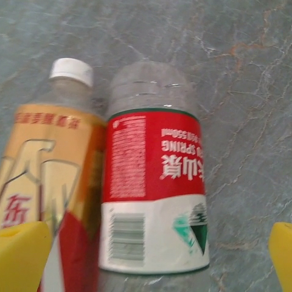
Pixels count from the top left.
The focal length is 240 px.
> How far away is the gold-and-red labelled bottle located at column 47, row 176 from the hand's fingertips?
~7.8 cm
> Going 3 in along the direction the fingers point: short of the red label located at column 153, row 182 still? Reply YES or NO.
NO
